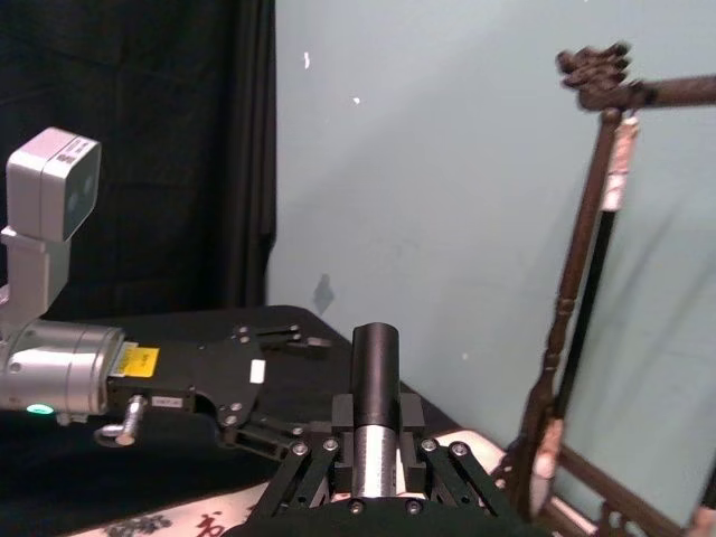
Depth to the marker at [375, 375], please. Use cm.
approximately 16.2 cm

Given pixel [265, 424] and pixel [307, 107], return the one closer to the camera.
pixel [265, 424]

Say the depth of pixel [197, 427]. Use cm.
approximately 44.8 cm

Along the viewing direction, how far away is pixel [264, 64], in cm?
approximately 85.6 cm

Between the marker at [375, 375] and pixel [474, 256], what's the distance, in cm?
approximately 35.9 cm

